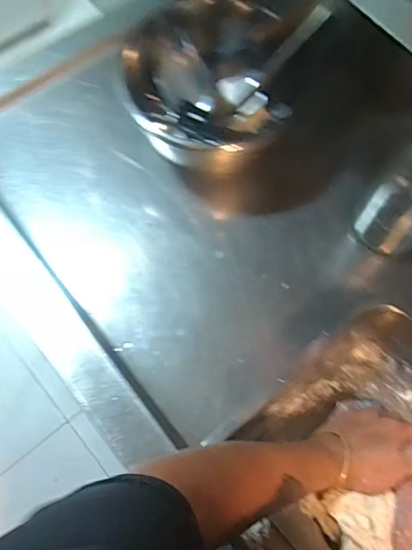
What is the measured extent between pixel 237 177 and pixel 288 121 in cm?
11.1

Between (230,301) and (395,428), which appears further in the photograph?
(230,301)

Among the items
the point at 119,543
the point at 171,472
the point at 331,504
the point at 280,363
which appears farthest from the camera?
the point at 280,363

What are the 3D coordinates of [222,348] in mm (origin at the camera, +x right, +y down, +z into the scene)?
(23, 102, 637)

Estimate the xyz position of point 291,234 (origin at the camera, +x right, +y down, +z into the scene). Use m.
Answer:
(0.129, -0.059, 0.720)

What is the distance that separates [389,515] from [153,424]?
0.958ft

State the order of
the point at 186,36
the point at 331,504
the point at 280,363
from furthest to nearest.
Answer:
the point at 186,36 → the point at 280,363 → the point at 331,504

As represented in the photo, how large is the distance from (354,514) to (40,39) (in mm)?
2023

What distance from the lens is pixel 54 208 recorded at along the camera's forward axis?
0.750 meters

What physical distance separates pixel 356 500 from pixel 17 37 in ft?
6.612

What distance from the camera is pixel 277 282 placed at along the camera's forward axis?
67.3 centimetres

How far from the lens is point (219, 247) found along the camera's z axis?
0.697 metres

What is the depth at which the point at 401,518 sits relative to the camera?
18.29 inches

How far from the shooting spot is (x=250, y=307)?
65.6cm

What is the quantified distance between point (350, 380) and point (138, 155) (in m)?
0.478

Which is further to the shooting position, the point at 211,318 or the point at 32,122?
the point at 32,122

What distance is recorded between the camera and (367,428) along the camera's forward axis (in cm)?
50.9

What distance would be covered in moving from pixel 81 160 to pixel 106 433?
0.443m

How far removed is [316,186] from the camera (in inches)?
28.31

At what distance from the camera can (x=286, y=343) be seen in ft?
2.078

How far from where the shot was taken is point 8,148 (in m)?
0.770

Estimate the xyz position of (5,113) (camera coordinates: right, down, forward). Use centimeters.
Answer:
(-32.7, -25.8, 78.7)

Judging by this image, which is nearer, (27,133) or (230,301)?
(230,301)
